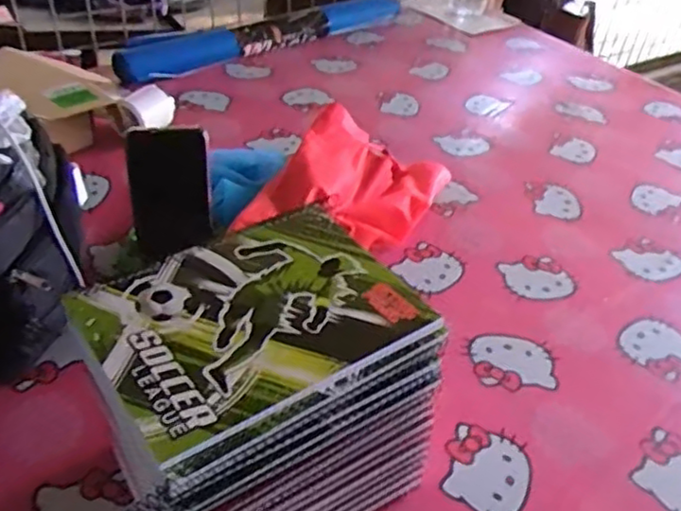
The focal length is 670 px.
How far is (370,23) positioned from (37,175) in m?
0.897

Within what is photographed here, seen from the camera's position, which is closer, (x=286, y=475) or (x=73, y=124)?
(x=286, y=475)

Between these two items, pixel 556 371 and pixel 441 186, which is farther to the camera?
pixel 441 186

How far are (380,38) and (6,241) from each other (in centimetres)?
92.4

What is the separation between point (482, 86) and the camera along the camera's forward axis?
1.165 metres

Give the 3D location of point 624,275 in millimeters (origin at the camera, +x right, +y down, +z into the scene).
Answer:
(330, 24, 779)

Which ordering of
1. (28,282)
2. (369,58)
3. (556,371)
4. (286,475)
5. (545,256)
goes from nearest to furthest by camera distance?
(286,475)
(28,282)
(556,371)
(545,256)
(369,58)

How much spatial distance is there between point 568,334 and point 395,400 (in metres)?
0.318

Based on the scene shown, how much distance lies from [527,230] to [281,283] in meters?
0.465

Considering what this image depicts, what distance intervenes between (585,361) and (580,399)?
0.054 metres

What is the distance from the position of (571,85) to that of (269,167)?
2.059 feet

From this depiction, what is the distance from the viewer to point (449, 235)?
815 mm

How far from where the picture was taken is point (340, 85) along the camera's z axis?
1122 millimetres

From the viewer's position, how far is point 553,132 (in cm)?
105.3

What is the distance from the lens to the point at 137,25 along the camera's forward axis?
124.7 centimetres

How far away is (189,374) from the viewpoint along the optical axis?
0.388 m

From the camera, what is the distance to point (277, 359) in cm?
40.6

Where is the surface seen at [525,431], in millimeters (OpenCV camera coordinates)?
(164, 156, 594)

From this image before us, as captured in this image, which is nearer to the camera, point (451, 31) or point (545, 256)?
point (545, 256)

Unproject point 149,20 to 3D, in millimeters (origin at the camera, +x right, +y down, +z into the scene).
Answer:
(-374, -461, 1315)

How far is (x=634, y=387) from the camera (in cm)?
64.3

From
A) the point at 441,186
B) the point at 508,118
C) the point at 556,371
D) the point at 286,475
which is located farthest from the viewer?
the point at 508,118

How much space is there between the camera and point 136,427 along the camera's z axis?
14.08 inches
